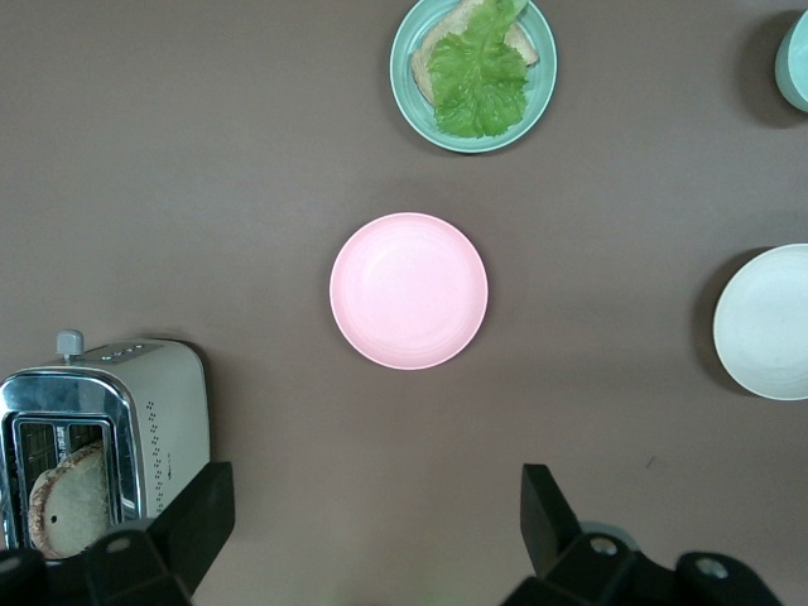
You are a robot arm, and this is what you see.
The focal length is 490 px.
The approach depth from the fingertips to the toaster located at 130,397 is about 33.0 cm.
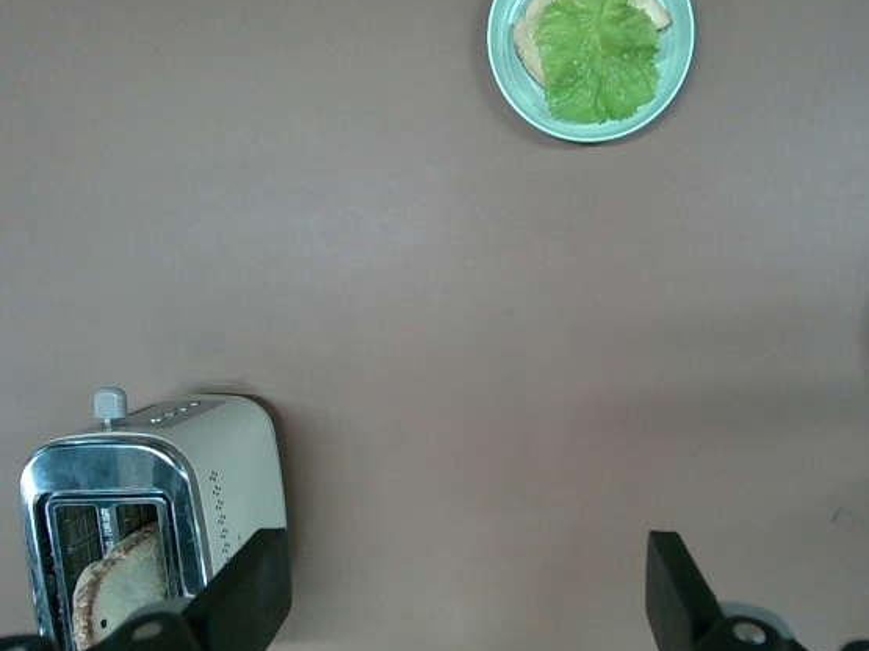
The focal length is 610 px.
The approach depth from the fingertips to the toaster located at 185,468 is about 32.3 cm.
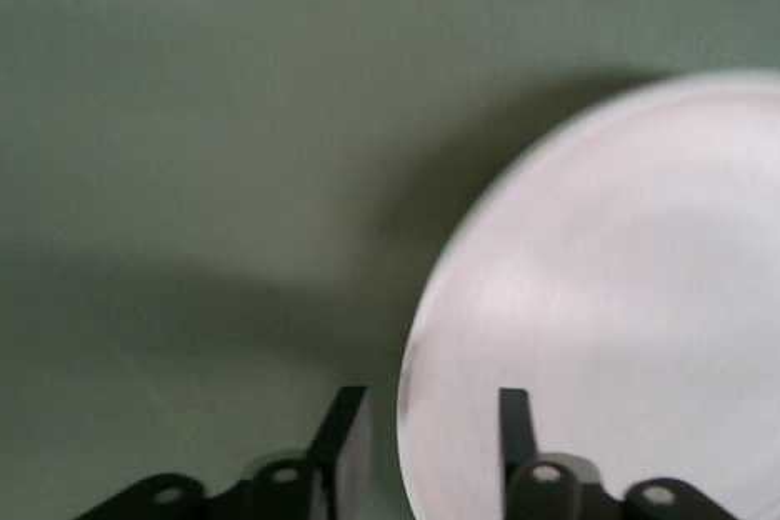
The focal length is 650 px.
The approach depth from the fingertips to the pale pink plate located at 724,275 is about 5.0 cm.
